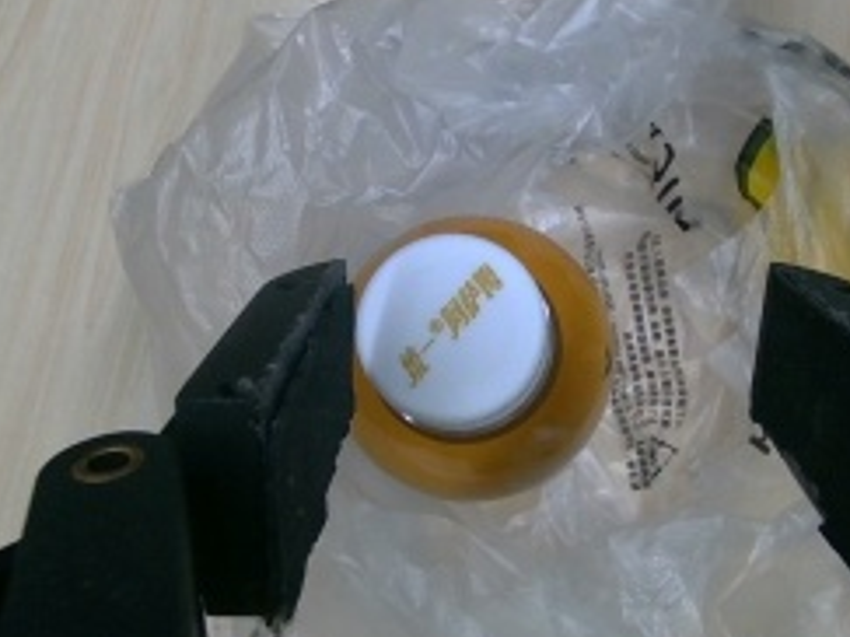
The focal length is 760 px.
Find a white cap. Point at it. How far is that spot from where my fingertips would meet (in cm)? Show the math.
Where the fingertips would meet: pixel (554, 320), depth ~ 11.4 cm
White cap: pixel (456, 334), depth ~ 11.5 cm
Ahead = object depth - fingertip depth = 11.5 - 11.4 = 0.1 cm
Right of the fingertips ~ -1.5 cm
Down from the fingertips ~ 0.2 cm
Straight-line distance = sqrt(ahead**2 + right**2 + down**2) = sqrt(0.1**2 + (-1.5)**2 + 0.2**2) = 1.5 cm
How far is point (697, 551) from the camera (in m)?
0.209
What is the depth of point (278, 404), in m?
0.072
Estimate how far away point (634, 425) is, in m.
0.269
